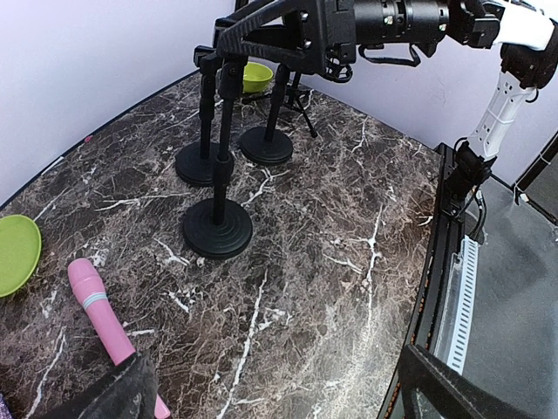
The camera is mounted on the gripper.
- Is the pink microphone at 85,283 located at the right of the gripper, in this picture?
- Nope.
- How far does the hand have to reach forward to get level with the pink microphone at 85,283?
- That'd be 19.8 centimeters.
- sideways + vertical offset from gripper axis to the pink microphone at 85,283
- The gripper should go 24.3 centimeters left and 13.1 centimeters down.
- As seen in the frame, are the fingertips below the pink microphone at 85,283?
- Yep.
